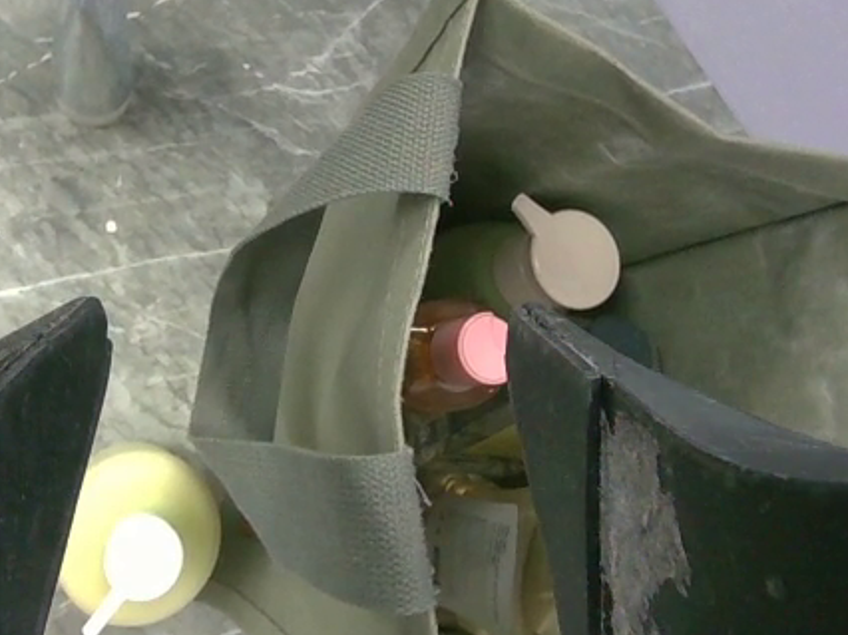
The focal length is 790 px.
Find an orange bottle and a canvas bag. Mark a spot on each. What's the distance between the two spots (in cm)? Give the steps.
Orange bottle: at (456, 371), depth ≈ 32.9 cm
Canvas bag: at (757, 245), depth ≈ 36.0 cm
Gap in the image plane ≈ 15.3 cm
Depth gap = 36.0 - 32.9 = 3.1 cm
Distance = √(gap in the image plane² + depth gap²) = √(15.3² + 3.1²) = 15.6 cm
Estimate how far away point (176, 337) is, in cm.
49.2
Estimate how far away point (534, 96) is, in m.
0.29
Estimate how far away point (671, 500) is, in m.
0.07
